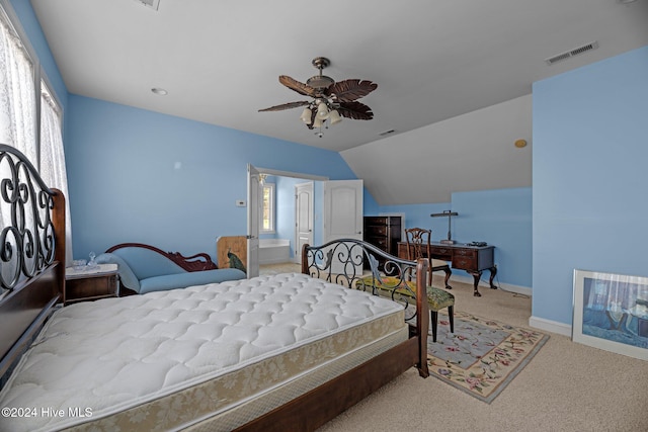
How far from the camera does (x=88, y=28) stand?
7.01 ft

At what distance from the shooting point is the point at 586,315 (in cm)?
265

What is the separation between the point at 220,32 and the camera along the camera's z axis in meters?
2.18

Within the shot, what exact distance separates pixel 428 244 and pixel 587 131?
240 centimetres

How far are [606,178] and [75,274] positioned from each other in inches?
197

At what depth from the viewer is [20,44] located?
1.73 metres

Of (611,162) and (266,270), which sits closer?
(611,162)

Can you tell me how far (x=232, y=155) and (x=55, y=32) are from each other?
2.47 m

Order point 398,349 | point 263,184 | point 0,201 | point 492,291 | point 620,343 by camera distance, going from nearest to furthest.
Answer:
1. point 0,201
2. point 398,349
3. point 620,343
4. point 492,291
5. point 263,184

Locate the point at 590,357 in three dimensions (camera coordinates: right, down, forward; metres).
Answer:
(2.33, 1.24, 2.38)

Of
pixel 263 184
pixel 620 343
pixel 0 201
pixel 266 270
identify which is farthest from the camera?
pixel 263 184

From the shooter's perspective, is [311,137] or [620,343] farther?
[311,137]

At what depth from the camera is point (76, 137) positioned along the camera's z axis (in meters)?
3.34

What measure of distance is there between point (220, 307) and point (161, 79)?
2.60m

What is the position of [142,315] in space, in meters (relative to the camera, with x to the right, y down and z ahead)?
(-1.08, 0.59, 1.62)

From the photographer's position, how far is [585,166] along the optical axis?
2.70m

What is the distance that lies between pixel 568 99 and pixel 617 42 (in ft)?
1.81

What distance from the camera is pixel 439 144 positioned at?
15.0 ft

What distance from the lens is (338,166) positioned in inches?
240

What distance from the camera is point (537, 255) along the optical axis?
119 inches

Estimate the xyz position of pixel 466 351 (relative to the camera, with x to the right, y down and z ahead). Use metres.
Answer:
(1.31, 1.25, 2.51)

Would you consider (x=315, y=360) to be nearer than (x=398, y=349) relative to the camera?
Yes

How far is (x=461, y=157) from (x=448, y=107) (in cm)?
124
